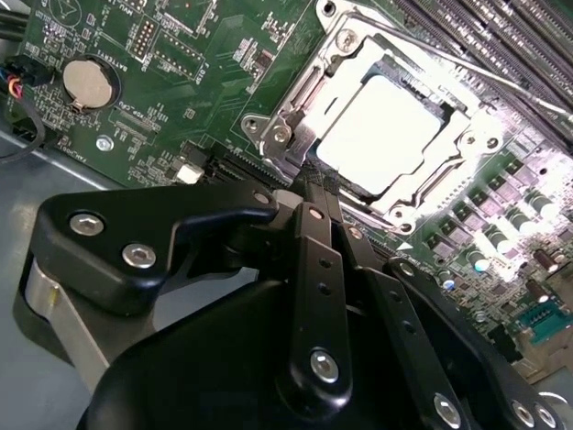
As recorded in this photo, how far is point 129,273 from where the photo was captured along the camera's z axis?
0.07 meters

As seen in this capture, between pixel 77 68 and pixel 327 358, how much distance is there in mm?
150

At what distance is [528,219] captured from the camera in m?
0.18

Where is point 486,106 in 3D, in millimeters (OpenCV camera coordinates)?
(85, -46, 153)

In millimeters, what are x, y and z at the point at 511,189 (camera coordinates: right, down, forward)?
(105, -12, 169)

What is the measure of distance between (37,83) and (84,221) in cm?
10.9

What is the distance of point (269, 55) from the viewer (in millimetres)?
148

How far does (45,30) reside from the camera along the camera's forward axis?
14.5 cm

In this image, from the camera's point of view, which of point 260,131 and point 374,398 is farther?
point 260,131

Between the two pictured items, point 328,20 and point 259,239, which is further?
point 328,20

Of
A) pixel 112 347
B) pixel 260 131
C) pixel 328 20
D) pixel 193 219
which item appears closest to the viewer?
pixel 112 347

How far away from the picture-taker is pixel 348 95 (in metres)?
0.15

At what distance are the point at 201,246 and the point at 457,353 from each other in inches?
2.90

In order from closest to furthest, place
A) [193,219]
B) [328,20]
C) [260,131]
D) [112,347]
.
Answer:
1. [112,347]
2. [193,219]
3. [328,20]
4. [260,131]

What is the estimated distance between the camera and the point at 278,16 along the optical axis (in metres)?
0.14

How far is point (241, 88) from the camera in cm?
15.5

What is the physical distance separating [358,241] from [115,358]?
8.0cm

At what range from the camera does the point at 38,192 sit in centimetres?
15.3

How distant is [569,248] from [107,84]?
0.24 m

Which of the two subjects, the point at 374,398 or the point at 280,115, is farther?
the point at 280,115

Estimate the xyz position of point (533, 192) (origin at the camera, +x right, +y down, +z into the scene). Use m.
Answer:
(0.121, -0.011, 0.177)

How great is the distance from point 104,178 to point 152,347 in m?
0.14

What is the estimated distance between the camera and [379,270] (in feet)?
0.36
